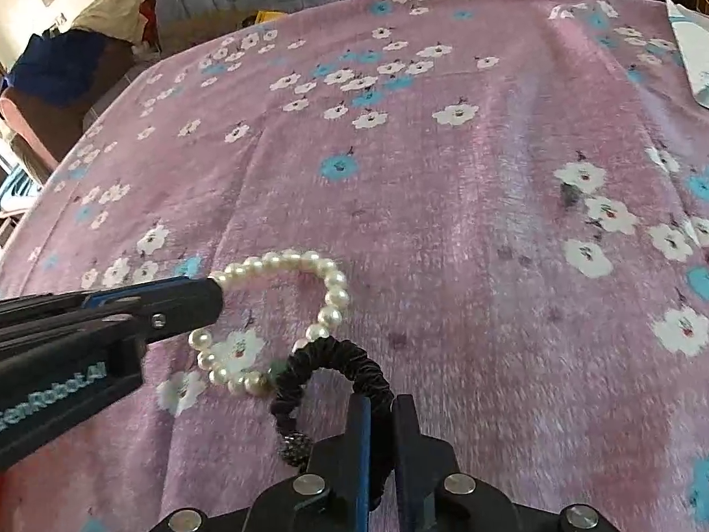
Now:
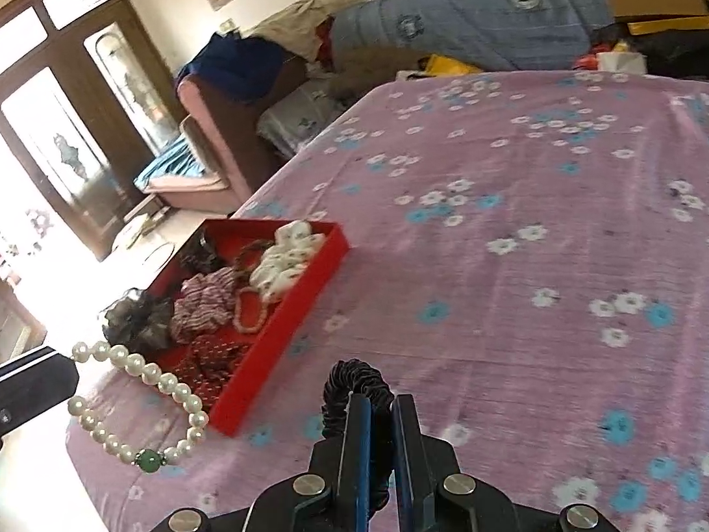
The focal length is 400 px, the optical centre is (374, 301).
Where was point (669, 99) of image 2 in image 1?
[545, 12]
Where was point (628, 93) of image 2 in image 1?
[474, 11]
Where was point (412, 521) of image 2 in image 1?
on the gripper
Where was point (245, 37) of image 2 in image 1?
[63, 32]
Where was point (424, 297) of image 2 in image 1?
[84, 502]
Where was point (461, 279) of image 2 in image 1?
[121, 471]
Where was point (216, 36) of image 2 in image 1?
[34, 38]
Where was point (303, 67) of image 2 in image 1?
[128, 52]
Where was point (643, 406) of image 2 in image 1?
out of view
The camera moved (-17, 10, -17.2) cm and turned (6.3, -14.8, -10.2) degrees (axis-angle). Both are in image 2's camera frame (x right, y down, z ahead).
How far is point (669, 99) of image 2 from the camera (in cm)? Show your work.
Same point in image 1: (545, 12)
Lens distortion: too large to triangulate
Estimated depth ≈ 41.5 cm
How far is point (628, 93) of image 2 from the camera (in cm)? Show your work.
Same point in image 1: (474, 11)
Lens distortion: too large to triangulate
Estimated depth ≈ 46.0 cm
